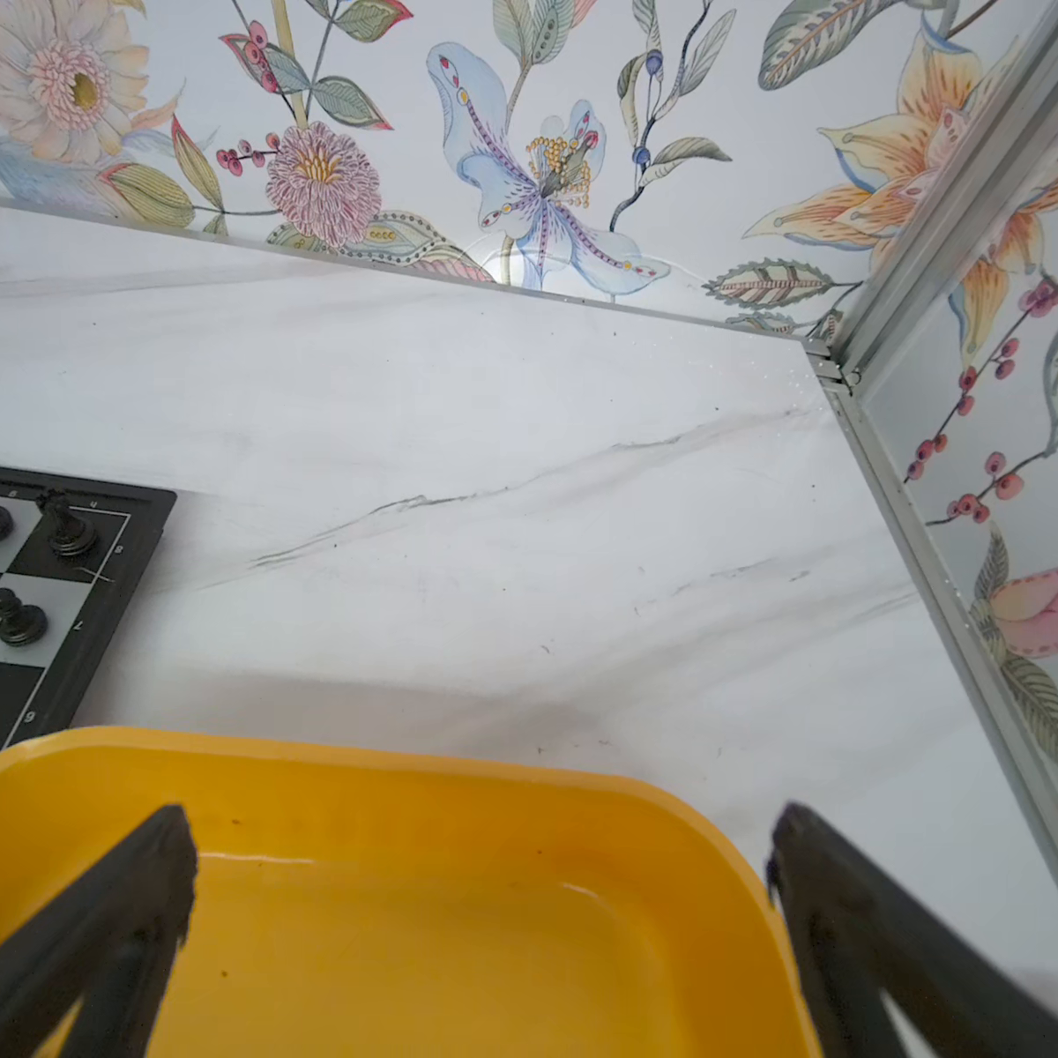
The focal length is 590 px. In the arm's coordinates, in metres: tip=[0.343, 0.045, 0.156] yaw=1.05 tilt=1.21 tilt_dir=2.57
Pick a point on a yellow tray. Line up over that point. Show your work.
Yellow tray: pixel (432, 905)
Going straight down, the gripper lands at: (416, 965)
Offset right in the image ≈ 0.005 m
Offset up in the image ≈ 0.016 m
Image right, in the arm's axes = (cos(yaw), sin(yaw)) = (cos(1.05), sin(1.05)) = (0.498, 0.867)
Image up, in the arm's axes = (-sin(yaw), cos(yaw)) = (-0.867, 0.498)
Move = offset right * image right + offset up * image up = 0.005 * (0.498, 0.867) + 0.016 * (-0.867, 0.498) = (-0.011, 0.012) m
Target = tip + move = (0.343, 0.045) + (-0.011, 0.012) = (0.332, 0.057) m
Length of the move = sqrt((-0.011)^2 + 0.012^2) = 0.016 m
Lined up before the move (within 0.02 m)? 0.016 < 0.02, so yes
